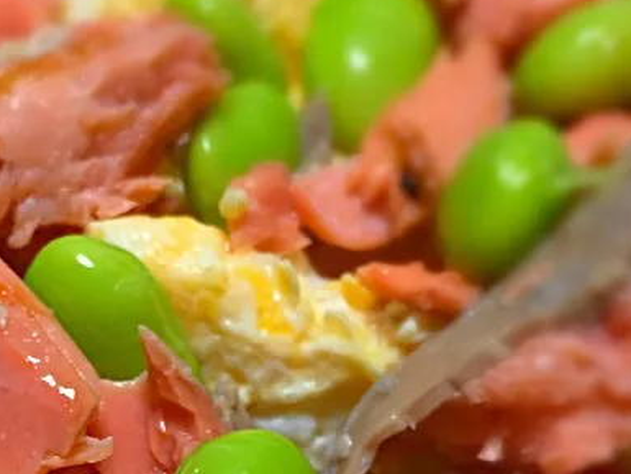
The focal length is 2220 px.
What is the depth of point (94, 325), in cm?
15.1
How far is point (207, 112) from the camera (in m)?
0.170
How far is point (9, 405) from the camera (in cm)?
14.8
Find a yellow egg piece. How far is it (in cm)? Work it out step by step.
Pixel: (271, 323)
Endpoints: (94, 222), (366, 386)
Apparent size = sqrt((366 - 94)**2 + (386 - 222)**2) = 318 px
True size ~ 2.2 cm
Depth = focal length * true size / apparent size = 2220 * 2.2 / 318 = 15.4 cm
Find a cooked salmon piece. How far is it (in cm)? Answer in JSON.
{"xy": [17, 127], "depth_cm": 16.5}
